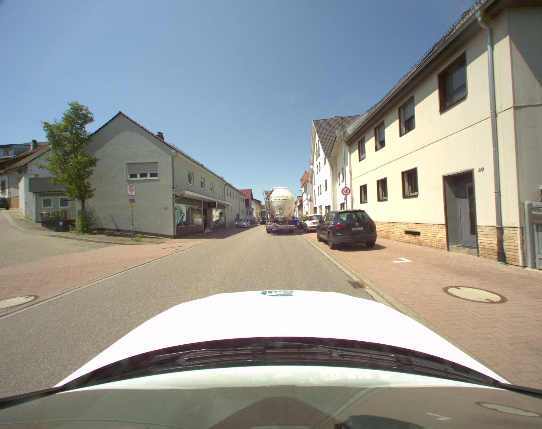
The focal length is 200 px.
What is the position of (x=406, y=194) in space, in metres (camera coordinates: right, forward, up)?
(5.83, 8.97, 0.84)

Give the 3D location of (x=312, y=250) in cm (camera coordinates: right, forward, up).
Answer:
(159, 864, -157)

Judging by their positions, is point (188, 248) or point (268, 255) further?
point (188, 248)

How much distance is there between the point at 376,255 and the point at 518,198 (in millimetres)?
3584

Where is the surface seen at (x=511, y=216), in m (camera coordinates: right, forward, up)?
(5.84, 4.99, -0.09)

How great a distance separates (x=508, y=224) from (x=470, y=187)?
1458mm

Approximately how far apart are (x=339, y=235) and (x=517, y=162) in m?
4.94

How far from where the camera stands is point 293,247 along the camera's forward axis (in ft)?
32.1

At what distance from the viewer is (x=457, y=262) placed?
5416mm

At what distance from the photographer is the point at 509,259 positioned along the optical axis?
199 inches

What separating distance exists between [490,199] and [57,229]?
2442 centimetres

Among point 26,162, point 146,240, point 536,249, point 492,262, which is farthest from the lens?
point 26,162

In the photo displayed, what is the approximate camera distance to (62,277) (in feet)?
18.3

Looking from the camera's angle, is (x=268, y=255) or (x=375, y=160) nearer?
(x=268, y=255)

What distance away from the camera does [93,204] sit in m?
15.4

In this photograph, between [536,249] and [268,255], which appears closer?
[536,249]

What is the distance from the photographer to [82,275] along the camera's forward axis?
5832 mm

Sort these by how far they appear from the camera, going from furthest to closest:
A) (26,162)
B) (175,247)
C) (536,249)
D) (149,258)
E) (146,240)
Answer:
(26,162)
(146,240)
(175,247)
(149,258)
(536,249)

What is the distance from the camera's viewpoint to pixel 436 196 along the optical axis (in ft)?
23.5

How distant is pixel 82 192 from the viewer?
13.6 m

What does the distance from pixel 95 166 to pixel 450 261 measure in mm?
21490

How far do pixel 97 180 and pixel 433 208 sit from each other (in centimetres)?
2098

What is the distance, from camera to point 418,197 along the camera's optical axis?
804 centimetres
